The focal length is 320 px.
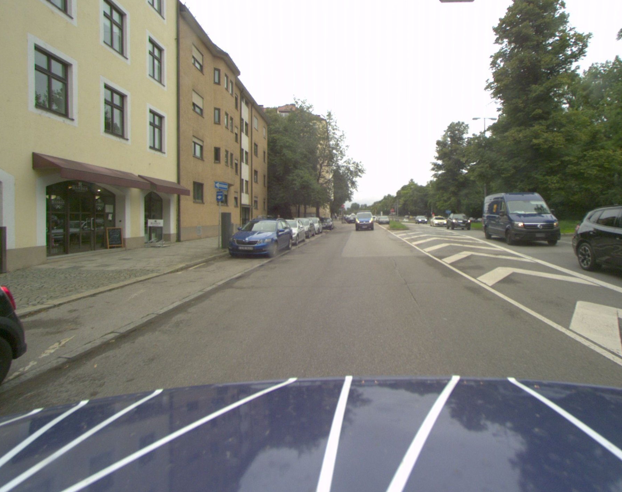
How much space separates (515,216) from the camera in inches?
536

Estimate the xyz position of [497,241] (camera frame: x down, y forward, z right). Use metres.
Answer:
(-0.19, 16.10, 10.20)

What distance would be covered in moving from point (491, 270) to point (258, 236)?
326 inches

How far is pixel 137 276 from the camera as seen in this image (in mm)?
9471

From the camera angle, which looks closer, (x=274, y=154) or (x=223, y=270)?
(x=223, y=270)

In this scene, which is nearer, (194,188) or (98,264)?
(98,264)

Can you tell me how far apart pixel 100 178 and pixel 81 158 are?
45.2 inches

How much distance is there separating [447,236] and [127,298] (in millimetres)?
19317

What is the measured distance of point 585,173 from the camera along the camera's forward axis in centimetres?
2049

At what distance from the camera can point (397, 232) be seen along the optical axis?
2676cm

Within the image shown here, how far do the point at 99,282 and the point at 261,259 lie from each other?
5.20m

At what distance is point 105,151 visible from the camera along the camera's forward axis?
1277 centimetres

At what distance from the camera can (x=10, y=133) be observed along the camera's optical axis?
9416 millimetres

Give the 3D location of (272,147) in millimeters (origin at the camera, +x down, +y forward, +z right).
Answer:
(-14424, 46101, -5297)

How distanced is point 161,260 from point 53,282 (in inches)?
135

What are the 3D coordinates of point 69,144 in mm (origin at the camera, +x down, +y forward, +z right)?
(-3368, 11204, -7795)

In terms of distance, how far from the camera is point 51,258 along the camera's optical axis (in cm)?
1136

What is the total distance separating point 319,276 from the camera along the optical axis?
9088 mm

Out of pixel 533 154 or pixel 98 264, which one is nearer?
pixel 98 264

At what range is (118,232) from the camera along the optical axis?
13.8 metres

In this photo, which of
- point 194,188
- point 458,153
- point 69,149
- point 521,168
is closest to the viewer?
point 69,149

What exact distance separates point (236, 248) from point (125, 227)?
5341 millimetres

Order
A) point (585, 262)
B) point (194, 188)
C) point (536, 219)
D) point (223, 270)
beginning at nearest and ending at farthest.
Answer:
point (585, 262) < point (223, 270) < point (536, 219) < point (194, 188)
